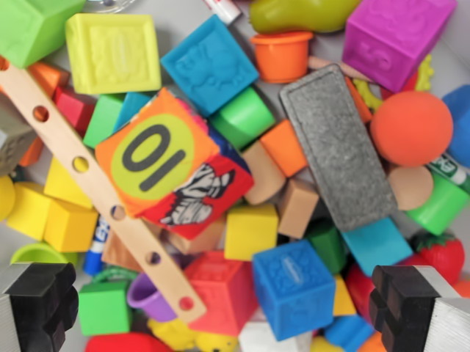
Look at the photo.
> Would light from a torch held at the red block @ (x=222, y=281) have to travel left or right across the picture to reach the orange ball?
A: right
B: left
A
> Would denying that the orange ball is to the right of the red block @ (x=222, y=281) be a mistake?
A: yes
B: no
A
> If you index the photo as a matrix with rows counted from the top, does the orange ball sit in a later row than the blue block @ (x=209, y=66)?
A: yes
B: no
A
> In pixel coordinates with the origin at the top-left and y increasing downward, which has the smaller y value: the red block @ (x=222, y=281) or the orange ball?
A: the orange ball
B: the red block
A
